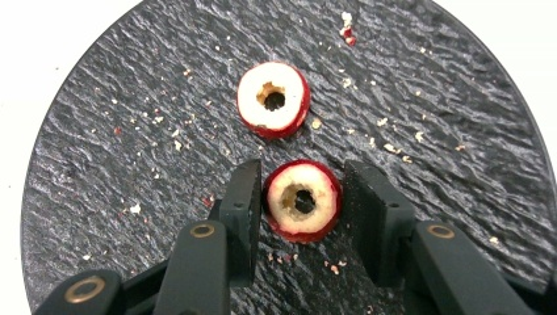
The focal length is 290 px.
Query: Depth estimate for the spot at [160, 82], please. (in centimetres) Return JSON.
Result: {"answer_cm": 13.4}
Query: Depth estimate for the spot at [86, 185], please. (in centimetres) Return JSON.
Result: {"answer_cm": 13.3}
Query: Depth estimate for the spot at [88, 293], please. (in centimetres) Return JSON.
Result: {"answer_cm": 5.0}
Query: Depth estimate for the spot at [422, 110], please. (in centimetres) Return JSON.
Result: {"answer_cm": 11.2}
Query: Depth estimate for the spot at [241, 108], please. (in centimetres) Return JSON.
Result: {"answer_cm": 11.3}
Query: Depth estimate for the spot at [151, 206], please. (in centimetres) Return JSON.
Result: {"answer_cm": 13.3}
